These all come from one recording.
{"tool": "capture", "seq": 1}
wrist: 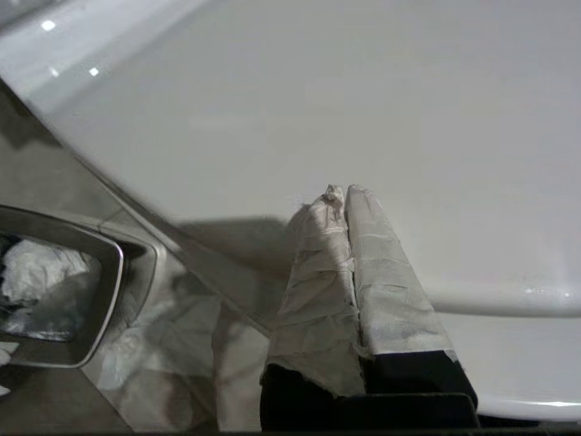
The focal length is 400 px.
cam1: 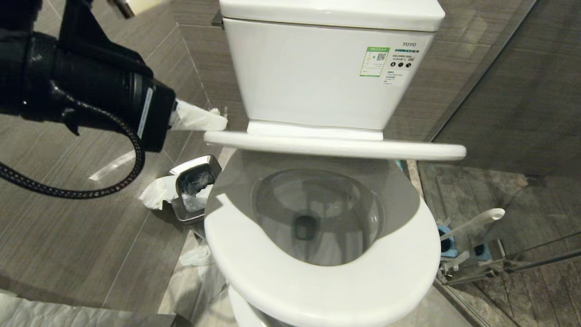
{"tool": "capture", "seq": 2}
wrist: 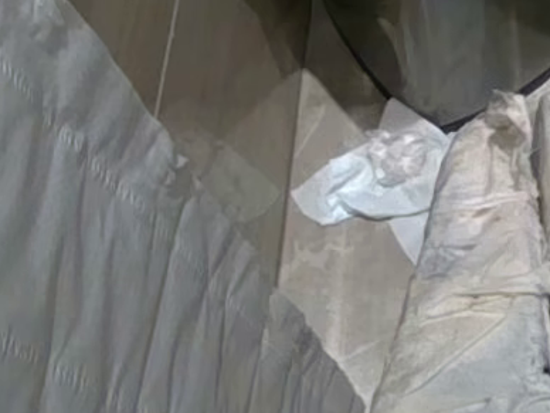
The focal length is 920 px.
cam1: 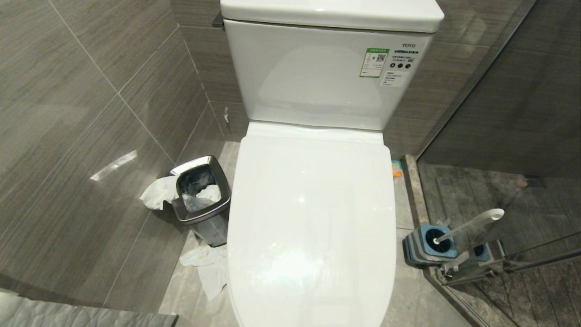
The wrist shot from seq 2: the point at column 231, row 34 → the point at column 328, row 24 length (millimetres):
200
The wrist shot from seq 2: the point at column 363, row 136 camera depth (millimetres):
775
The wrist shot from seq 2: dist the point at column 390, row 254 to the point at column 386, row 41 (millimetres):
175
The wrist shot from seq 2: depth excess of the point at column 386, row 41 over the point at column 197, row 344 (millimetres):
344
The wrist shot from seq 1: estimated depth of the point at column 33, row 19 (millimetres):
390
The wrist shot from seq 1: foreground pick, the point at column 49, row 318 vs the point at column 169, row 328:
point at column 49, row 318
